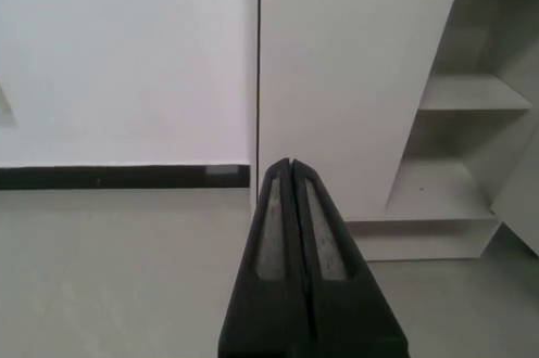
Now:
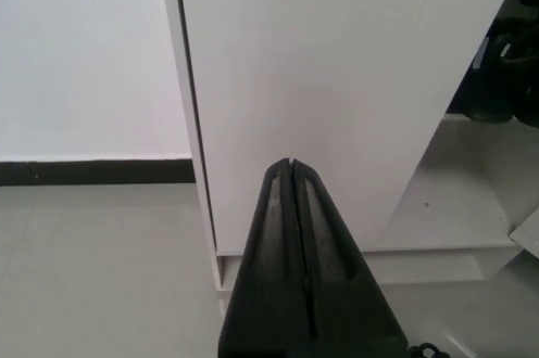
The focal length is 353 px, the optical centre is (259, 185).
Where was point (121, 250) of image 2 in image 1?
[172, 236]
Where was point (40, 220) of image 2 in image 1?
[103, 215]
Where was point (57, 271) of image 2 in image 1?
[120, 252]
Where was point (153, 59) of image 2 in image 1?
[208, 81]
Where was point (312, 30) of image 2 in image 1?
[339, 39]
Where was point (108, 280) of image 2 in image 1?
[163, 258]
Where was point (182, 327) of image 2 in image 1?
[227, 291]
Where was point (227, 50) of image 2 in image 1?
[289, 51]
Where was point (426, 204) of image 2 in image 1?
[419, 187]
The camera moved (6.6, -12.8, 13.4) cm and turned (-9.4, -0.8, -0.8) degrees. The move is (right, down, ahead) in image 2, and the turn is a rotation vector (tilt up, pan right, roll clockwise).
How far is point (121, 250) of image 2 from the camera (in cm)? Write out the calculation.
In image 1: (172, 236)
Lens distortion: small
Without the rotation = (172, 236) rotated by (9.4, 0.8, 0.8) degrees = (178, 176)
Parallax in y = 176 − 250 = -74 px
Pixels from centre = 176 − 185 = -9 px
Depth = (focal length × move down − pixels from centre × move ahead) / parallax = (353 × (-12.8) − (-9) × 13.4) / (-74) = (-4518.4 − (-120.6)) / (-74) = -4397.8 / (-74) = 59.4 cm
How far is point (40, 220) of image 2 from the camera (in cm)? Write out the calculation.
In image 1: (103, 215)
Lens distortion: small
Without the rotation = (103, 215) rotated by (9.4, 0.8, 0.8) degrees = (109, 155)
Parallax in x = 109 − 40 = 69 px
Pixels from centre = 109 − 259 = -150 px
Depth = (focal length × move right − pixels from centre × move ahead) / parallax = (353 × 6.6 − (-150) × 13.4) / 69 = (2329.8 − (-2010)) / 69 = 4339.8 / 69 = 62.9 cm
